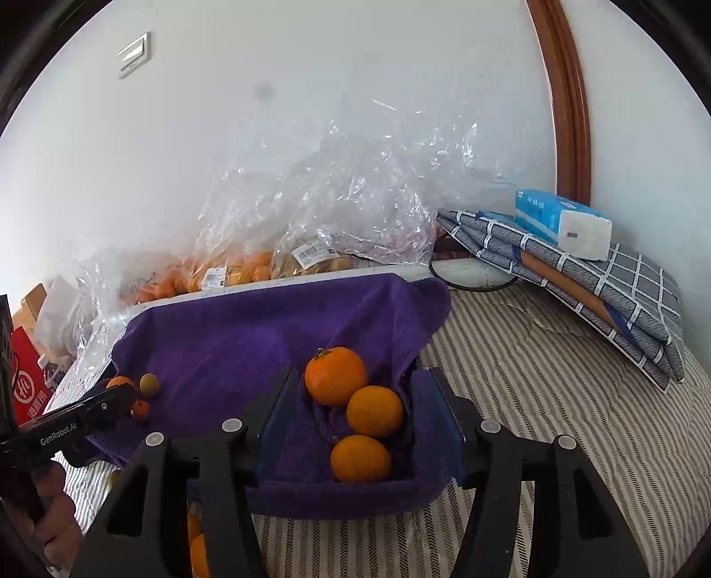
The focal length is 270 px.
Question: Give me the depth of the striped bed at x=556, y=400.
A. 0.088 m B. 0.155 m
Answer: B

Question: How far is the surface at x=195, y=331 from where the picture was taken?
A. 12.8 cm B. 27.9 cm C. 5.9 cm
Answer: B

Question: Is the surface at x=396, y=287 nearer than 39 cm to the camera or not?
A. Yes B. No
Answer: A

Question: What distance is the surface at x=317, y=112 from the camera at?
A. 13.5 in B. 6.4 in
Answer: A

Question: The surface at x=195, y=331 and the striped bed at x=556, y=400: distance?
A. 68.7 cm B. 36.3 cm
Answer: B

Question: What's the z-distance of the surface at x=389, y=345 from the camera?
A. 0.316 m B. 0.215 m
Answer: B

